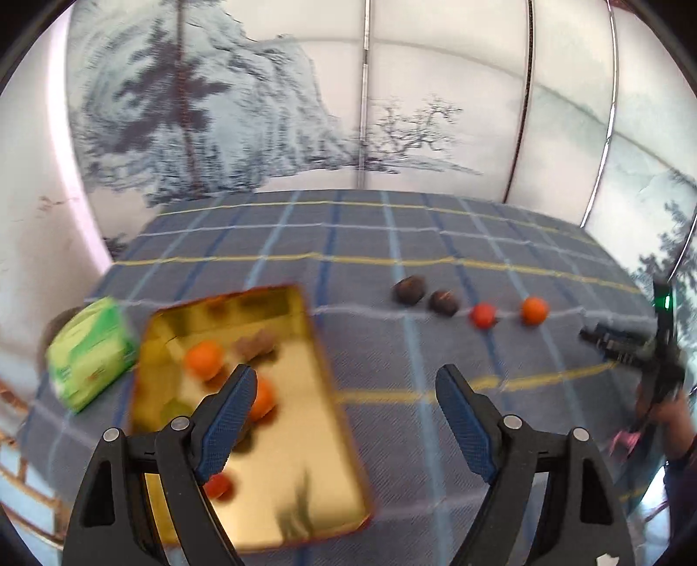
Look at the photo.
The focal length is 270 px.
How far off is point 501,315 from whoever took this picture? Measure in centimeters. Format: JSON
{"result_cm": 31.7}
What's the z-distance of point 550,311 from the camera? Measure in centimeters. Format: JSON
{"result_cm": 32.6}
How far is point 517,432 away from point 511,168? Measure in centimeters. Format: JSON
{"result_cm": 90.7}
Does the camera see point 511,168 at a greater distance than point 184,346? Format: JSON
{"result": true}
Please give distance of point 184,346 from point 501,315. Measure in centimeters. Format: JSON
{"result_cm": 39.5}
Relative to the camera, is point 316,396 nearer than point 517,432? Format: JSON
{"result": false}
